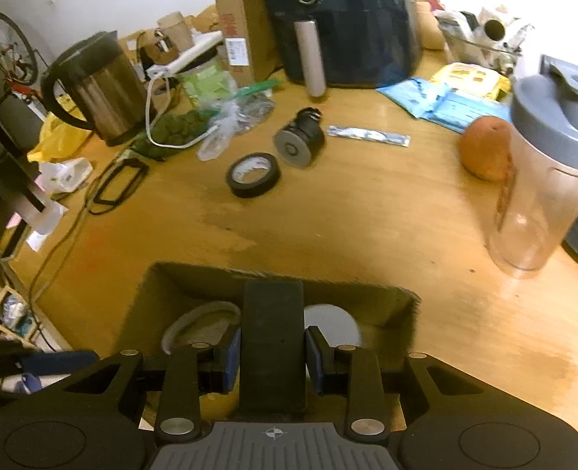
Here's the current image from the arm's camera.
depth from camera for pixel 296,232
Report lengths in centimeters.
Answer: 36
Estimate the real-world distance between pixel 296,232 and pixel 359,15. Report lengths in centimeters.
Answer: 36
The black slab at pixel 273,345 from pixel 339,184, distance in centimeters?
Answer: 30
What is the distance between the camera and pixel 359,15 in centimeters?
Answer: 41
